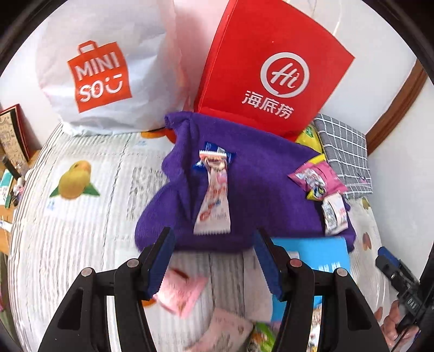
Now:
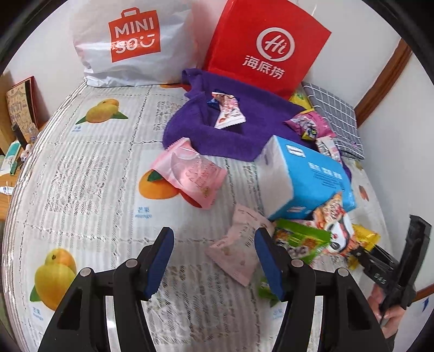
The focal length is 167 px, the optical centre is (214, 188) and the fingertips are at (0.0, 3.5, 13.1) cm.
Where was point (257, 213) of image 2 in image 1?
[236, 316]
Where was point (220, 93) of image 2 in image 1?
[209, 153]
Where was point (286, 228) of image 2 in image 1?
[262, 330]
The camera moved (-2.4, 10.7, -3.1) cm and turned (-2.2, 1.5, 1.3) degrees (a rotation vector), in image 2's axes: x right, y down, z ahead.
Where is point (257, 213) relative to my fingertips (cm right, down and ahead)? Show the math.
In image 1: (236, 316)
Lens distortion: too large to triangulate
Depth by eye ≈ 17.7 cm
Right of the camera ≈ 4.7 cm
Down from the camera ≈ 2.8 cm
Offset = (right, down, depth) - fingertips = (4.7, 2.8, 17.7) - (0.0, 3.5, 13.1) = (4.7, -0.7, 4.6) cm
Between the fingers? no
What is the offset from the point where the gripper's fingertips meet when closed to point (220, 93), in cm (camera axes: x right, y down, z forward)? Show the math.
In image 1: (209, 153)
Lens distortion: too large to triangulate
Depth by eye ≈ 24.9 cm
Right of the camera ≈ 1.0 cm
Down from the camera ≈ -16.0 cm
Offset = (right, down, depth) - fingertips = (1.0, -16.0, 24.9) - (0.0, 3.5, 13.1) = (1.0, -19.5, 11.8) cm
Between the fingers? no
